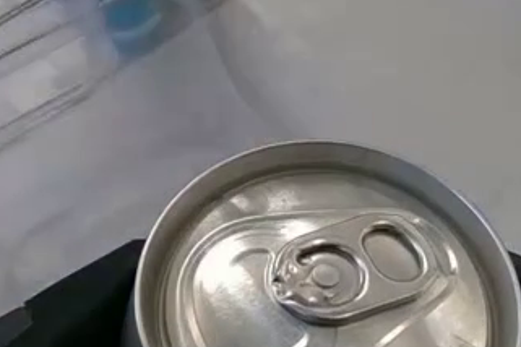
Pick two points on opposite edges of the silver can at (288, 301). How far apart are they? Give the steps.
Real size: about 6.0 cm
Edge pixels: (133, 301), (520, 301)
Size in pixels = 520 - 133 = 387 px
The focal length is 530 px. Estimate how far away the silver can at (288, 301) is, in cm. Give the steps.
Depth = focal length * real size / size in pixels = 530 * 6.0 / 387 = 8.2 cm
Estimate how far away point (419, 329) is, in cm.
7.7
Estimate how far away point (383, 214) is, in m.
0.089
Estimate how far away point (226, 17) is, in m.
0.356
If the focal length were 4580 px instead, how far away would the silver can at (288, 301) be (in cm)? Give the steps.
Depth = focal length * real size / size in pixels = 4580 * 6.0 / 387 = 71.0 cm
